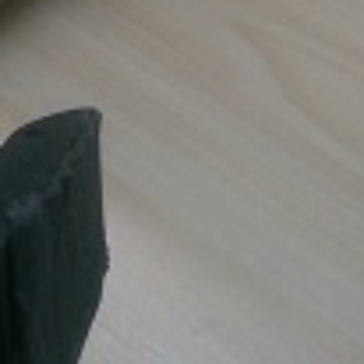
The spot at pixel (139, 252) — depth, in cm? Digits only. 19.7
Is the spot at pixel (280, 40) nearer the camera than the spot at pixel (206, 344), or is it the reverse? spot at pixel (206, 344)
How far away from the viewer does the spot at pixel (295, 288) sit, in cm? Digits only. 19.0
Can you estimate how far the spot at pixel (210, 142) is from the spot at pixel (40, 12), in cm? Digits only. 7.7
